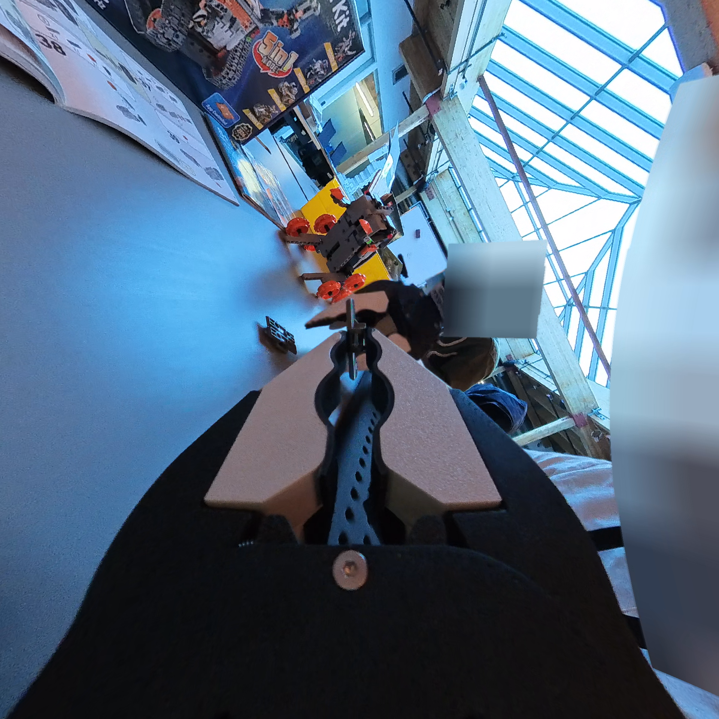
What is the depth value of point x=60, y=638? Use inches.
3.1
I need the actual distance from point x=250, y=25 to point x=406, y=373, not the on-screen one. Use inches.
17.4
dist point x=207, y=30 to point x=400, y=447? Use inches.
18.1
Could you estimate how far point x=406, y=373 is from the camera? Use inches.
4.0
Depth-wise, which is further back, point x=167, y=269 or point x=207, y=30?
point x=207, y=30
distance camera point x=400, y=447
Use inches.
3.0
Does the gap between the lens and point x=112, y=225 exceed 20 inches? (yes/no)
no
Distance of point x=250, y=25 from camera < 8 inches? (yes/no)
no
